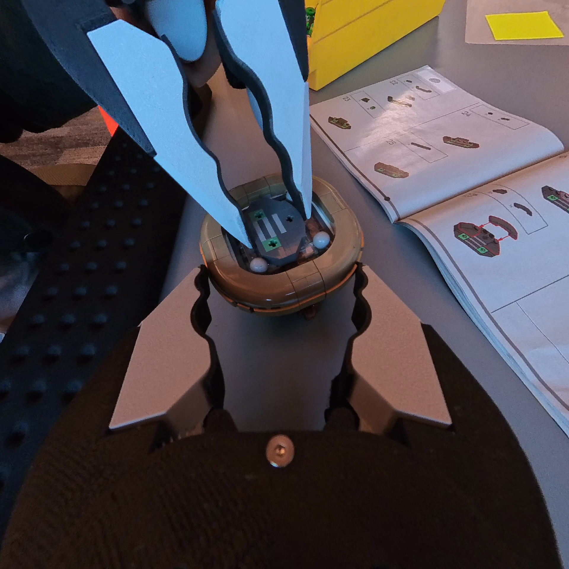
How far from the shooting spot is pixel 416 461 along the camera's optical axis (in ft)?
0.159

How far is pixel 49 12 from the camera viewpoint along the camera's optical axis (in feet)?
0.262

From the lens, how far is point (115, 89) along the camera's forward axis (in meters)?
0.092

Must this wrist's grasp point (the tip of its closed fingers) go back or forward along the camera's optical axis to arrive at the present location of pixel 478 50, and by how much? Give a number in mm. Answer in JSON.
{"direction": "forward", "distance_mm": 154}

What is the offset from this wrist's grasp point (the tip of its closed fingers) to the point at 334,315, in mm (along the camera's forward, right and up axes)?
(17, 37, -35)

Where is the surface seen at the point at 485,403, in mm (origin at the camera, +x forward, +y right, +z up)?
(63, 53, -31)

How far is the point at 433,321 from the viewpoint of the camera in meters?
0.162

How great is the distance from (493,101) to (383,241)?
0.228m

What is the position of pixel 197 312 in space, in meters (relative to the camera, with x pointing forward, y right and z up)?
(0.097, -0.035, -0.011)

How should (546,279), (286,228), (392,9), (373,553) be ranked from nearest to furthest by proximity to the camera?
(373,553)
(286,228)
(546,279)
(392,9)

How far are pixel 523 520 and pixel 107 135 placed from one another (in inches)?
86.89

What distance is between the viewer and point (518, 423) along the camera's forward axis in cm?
13.2

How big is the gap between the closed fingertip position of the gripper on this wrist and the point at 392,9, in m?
0.374

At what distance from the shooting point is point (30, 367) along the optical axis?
151 millimetres

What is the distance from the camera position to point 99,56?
0.087 meters

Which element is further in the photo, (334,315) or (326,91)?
(326,91)

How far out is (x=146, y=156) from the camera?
23.9 cm

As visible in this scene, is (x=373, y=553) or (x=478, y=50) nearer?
(x=373, y=553)

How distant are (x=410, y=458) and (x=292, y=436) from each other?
0.024m

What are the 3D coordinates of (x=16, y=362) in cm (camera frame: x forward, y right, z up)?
(15.4, -17.3, -5.1)

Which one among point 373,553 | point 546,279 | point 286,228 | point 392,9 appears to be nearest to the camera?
point 373,553

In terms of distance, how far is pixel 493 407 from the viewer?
0.062 metres

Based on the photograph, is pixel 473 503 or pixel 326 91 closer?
pixel 473 503

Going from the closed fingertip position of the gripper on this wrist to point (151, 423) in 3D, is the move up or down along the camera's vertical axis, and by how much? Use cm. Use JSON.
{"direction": "down", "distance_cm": 4.8}

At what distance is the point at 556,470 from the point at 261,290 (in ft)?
0.580

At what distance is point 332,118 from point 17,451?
373 millimetres

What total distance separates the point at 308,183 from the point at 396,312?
8.3 cm
